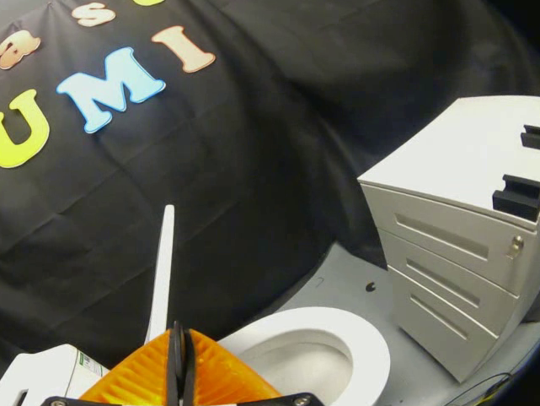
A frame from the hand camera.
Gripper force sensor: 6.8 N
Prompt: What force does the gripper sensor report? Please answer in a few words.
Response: 6.8 N

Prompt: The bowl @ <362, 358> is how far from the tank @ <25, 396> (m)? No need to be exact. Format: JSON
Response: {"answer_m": 0.55}

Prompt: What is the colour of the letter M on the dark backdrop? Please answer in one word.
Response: Blue

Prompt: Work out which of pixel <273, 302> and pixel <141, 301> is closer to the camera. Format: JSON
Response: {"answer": "pixel <141, 301>"}

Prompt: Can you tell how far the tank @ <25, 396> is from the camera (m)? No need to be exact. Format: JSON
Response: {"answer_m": 0.20}

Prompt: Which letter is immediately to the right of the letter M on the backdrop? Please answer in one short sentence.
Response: The letter I is immediately to the right of the letter M.

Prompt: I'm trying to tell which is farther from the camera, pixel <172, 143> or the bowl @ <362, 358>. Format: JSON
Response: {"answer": "pixel <172, 143>"}

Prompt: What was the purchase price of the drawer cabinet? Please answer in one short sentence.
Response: The price of the cabinet cannot be determined from the photo.

